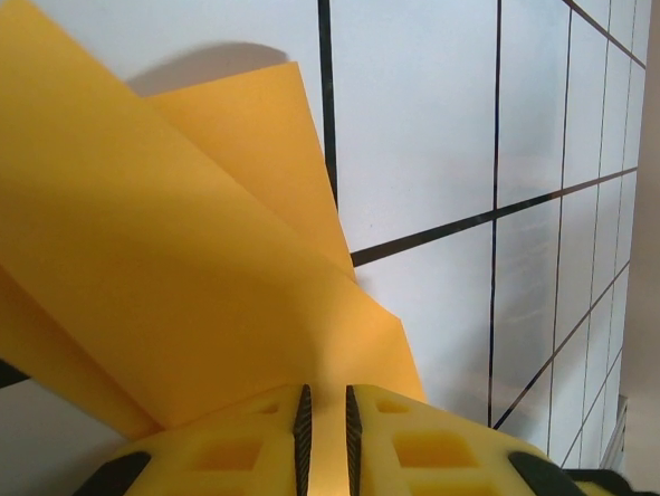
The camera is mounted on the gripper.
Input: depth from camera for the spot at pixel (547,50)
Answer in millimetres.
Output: Roughly 212 millimetres from the viewpoint.
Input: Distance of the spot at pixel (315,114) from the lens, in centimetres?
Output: Depth: 9.6 centimetres.
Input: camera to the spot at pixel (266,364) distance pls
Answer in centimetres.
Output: Maybe 8.6 centimetres.
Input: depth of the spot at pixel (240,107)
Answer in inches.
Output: 3.1 inches from the camera.
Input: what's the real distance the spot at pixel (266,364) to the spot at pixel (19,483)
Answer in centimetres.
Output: approx 4.1 centimetres
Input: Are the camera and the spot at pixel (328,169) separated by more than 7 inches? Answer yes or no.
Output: No.
